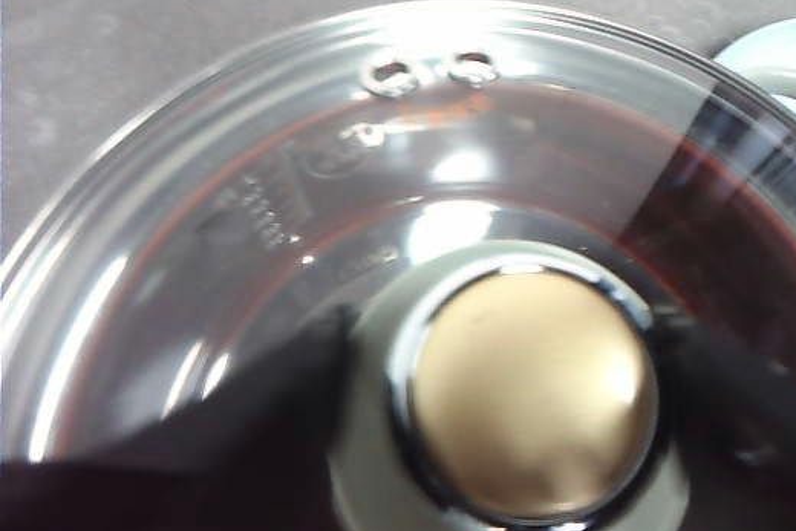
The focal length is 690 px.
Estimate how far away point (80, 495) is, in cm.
6.0
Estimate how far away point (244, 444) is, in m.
0.088
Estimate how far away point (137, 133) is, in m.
0.187
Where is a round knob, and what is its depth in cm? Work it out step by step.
Pixel: (536, 383)
Edge pixels: (534, 273), (534, 519)
Span in the image = 519 - 273 = 246 px
Actual span ~ 3.8 cm
Depth = focal length * actual span / span in the image = 690 * 3.8 / 246 = 10.7 cm
